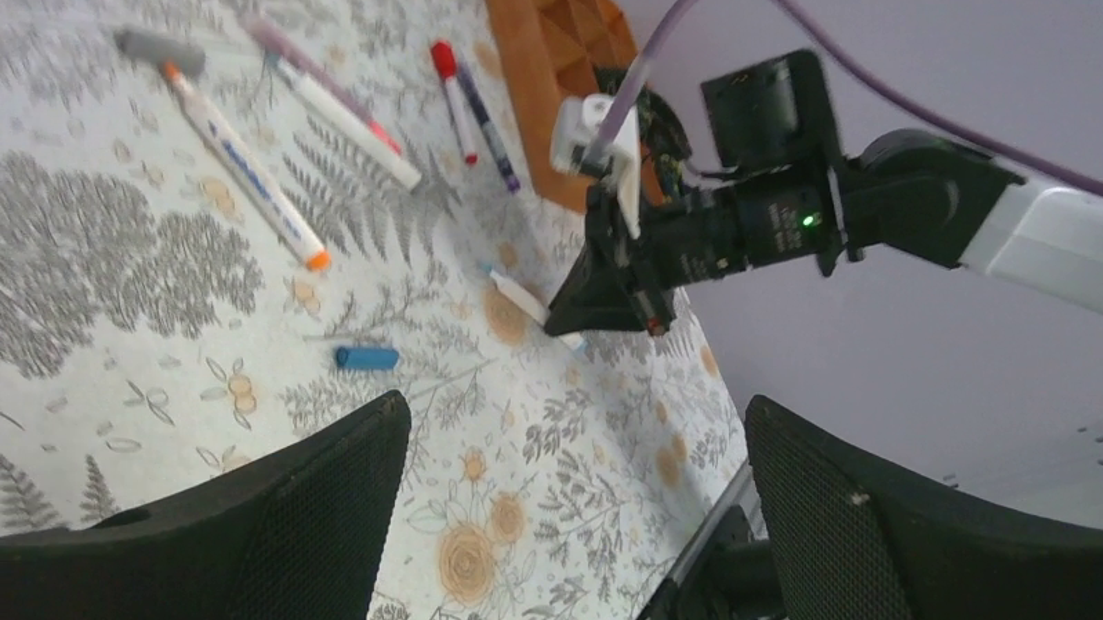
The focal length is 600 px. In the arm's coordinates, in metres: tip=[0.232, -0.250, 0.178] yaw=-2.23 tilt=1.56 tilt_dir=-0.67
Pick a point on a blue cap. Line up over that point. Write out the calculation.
Blue cap: pixel (355, 358)
Spot straight below the gripper: (241, 544)
Error right in the picture ≈ 0.017 m
Error up in the picture ≈ 0.095 m
Picture right, in the arm's axes = (cos(yaw), sin(yaw)) = (cos(-2.23), sin(-2.23)) = (-0.612, -0.790)
Picture up, in the arm's axes = (-sin(yaw), cos(yaw)) = (0.790, -0.612)
Move = error right × picture right + error up × picture up = 0.017 × (-0.612, -0.790) + 0.095 × (0.790, -0.612) = (0.065, -0.072) m
New position = tip + move = (0.232, -0.250) + (0.065, -0.072) = (0.297, -0.322) m
Distance to move = √(0.065² + (-0.072)²) = 0.097 m
Lined up already (within 0.02 m)? 0.097 ≥ 0.02, so no
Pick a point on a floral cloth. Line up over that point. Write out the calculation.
Floral cloth: pixel (173, 330)
Spot straight below the gripper: (241, 544)
Error right in the picture ≈ -0.057 m
Error up in the picture ≈ 0.071 m
Picture right, in the arm's axes = (cos(yaw), sin(yaw)) = (cos(-2.23), sin(-2.23)) = (-0.612, -0.790)
Picture up, in the arm's axes = (-sin(yaw), cos(yaw)) = (0.790, -0.612)
Move = error right × picture right + error up × picture up = -0.057 × (-0.612, -0.790) + 0.071 × (0.790, -0.612) = (0.091, 0.002) m
New position = tip + move = (0.232, -0.250) + (0.091, 0.002) = (0.323, -0.248) m
Distance to move = √(0.091² + 0.002²) = 0.091 m
Lined up already (within 0.02 m)? 0.091 ≥ 0.02, so no
